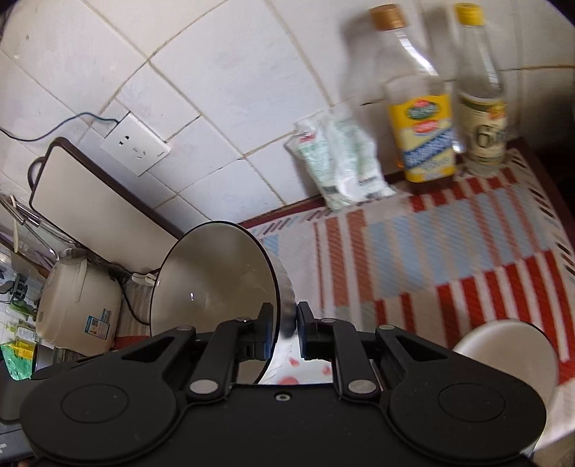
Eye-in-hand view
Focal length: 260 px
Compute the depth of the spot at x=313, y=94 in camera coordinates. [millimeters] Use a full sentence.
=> Measured from the camera, the spot at x=313, y=94 is 292 millimeters away.
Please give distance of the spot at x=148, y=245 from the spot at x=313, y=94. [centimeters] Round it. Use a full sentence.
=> The distance from the spot at x=148, y=245 to the spot at x=313, y=94 is 43 centimeters.
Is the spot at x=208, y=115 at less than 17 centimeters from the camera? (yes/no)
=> no
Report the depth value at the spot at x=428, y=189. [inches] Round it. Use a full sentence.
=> The distance from the camera to the spot at x=428, y=189 is 13 inches.
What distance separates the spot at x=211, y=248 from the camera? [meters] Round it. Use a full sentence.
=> The spot at x=211, y=248 has a depth from the camera of 0.17 meters.
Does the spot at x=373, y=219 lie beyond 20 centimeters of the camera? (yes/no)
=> yes
